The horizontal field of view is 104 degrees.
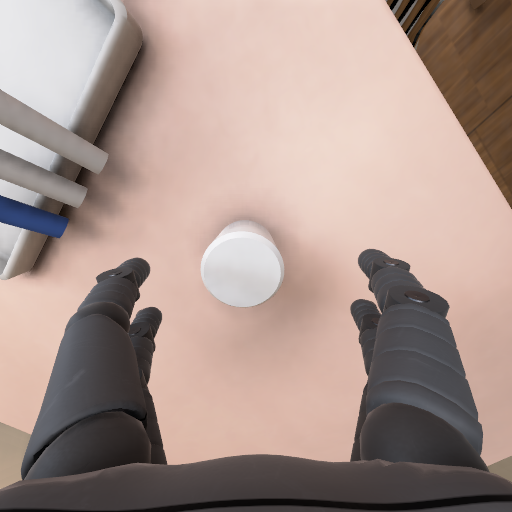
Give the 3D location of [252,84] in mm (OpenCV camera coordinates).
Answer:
(-3, -163, 190)

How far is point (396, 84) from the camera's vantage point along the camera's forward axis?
191 mm

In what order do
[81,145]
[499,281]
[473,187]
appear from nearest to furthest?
[81,145] < [473,187] < [499,281]

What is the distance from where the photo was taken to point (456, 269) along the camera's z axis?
0.858 ft

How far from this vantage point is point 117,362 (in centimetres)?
5.1

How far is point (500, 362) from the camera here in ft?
1.052

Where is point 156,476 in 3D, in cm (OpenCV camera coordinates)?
(-1.5, 3.3, 3.0)

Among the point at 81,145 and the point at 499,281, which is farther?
the point at 499,281

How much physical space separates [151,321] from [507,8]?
1.626 m

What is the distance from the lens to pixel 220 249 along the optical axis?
16.9 centimetres

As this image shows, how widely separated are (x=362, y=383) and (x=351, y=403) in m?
0.050

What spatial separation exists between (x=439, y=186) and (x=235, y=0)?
0.882 feet

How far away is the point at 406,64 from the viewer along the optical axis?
0.186 m

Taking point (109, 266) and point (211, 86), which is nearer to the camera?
point (211, 86)

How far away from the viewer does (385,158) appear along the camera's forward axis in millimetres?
214

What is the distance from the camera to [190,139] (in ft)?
0.674

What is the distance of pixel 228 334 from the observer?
294 millimetres

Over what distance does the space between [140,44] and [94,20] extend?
38 millimetres

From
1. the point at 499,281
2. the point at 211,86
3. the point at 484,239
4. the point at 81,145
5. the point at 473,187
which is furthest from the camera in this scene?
the point at 499,281

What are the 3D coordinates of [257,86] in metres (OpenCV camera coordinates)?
(0.001, -0.162, 0.191)

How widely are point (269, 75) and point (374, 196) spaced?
0.164m

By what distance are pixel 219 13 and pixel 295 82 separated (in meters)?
0.084

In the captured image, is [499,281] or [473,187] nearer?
[473,187]
